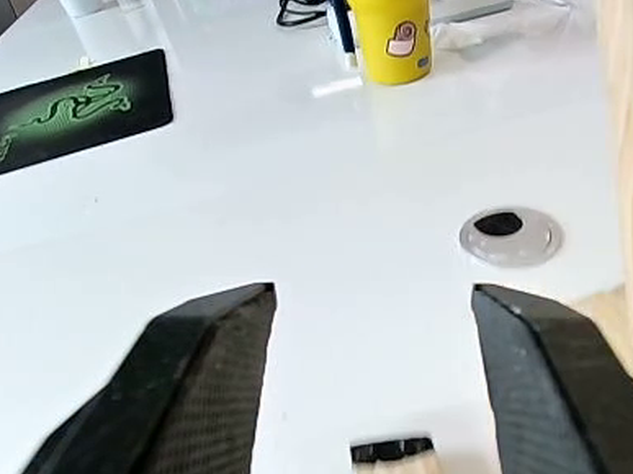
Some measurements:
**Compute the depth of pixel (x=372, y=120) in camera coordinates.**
457 mm

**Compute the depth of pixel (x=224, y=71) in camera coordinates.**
641 mm

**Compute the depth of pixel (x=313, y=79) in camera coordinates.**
563 mm

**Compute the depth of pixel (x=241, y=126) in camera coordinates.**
509 mm

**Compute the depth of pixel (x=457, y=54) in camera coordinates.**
533 mm

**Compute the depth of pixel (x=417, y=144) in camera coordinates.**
404 mm

